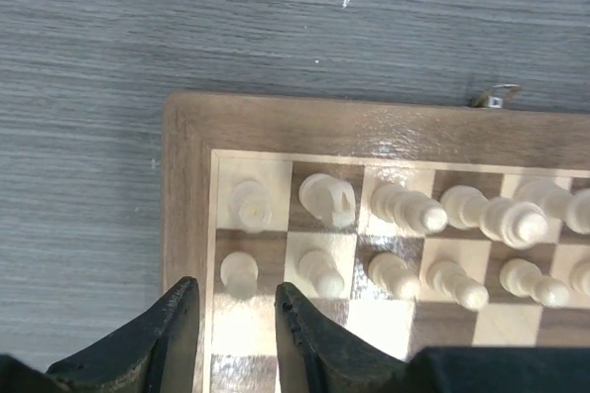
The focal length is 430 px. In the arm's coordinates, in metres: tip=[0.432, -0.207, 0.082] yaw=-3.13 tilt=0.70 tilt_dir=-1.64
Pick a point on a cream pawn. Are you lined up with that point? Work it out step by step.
Cream pawn: pixel (239, 273)
Going straight down, the gripper lands at: (230, 265)
Error right in the image ≈ 0.004 m
Error up in the image ≈ -0.004 m
Image right, in the arm's axes = (cos(yaw), sin(yaw)) = (cos(-3.13), sin(-3.13)) = (-1.000, -0.012)
Image up, in the arm's axes = (-sin(yaw), cos(yaw)) = (0.012, -1.000)
Move = error right × image right + error up × image up = 0.004 × (-1.000, -0.012) + (-0.004) × (0.012, -1.000) = (-0.004, 0.004) m
Goal = tip + move = (0.432, -0.207) + (-0.004, 0.004) = (0.428, -0.203) m
Length of the move = √((-0.004)² + 0.004²) = 0.006 m
Lined up (within 0.02 m)? 0.006 < 0.02, so yes
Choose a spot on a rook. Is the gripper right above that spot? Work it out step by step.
Rook: pixel (250, 203)
Going straight down, the gripper lands at: (230, 265)
Error right in the image ≈ 0.008 m
Error up in the image ≈ 0.028 m
Image right, in the arm's axes = (cos(yaw), sin(yaw)) = (cos(-3.13), sin(-3.13)) = (-1.000, -0.012)
Image up, in the arm's axes = (-sin(yaw), cos(yaw)) = (0.012, -1.000)
Move = error right × image right + error up × image up = 0.008 × (-1.000, -0.012) + 0.028 × (0.012, -1.000) = (-0.008, -0.028) m
Goal = tip + move = (0.432, -0.207) + (-0.008, -0.028) = (0.424, -0.235) m
Length of the move = √((-0.008)² + (-0.028)²) = 0.029 m
Lined up (within 0.02 m)? 0.029 ≥ 0.02, so no
